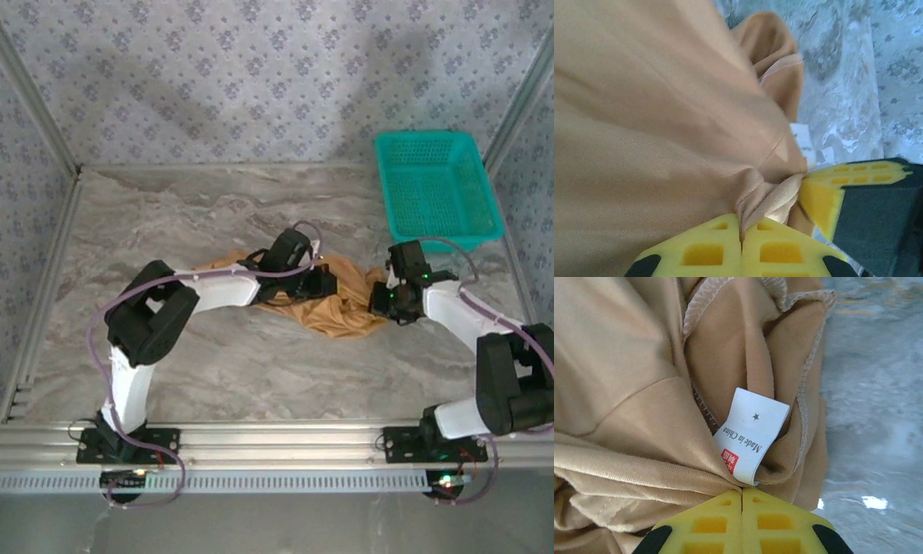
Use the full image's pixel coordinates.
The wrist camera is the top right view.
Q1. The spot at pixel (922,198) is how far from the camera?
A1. 13.1 centimetres

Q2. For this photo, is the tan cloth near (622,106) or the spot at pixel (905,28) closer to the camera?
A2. the tan cloth near (622,106)

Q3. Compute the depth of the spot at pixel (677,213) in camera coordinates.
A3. 10.7 centimetres

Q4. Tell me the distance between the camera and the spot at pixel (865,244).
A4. 14.4 centimetres

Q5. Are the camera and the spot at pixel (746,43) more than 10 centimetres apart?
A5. yes

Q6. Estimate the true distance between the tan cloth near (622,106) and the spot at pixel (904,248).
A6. 15.9 centimetres

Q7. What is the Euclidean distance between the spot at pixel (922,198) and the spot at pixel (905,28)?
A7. 41.5 centimetres

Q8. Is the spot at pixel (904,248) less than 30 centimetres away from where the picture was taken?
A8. yes

